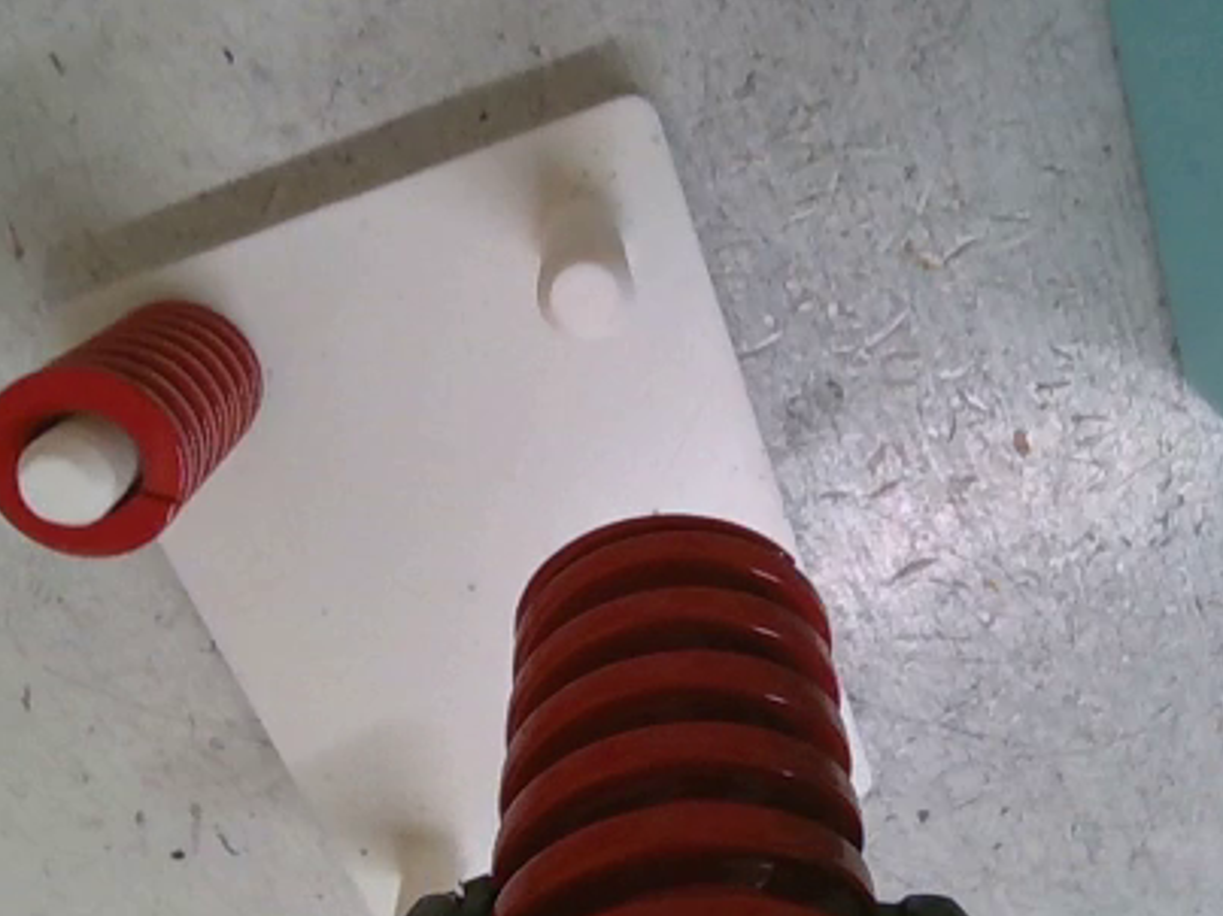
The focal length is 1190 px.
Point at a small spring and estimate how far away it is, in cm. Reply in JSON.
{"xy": [171, 377], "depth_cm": 18.2}
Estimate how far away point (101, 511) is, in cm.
17.1
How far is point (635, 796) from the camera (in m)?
0.089
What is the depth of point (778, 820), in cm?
8.7
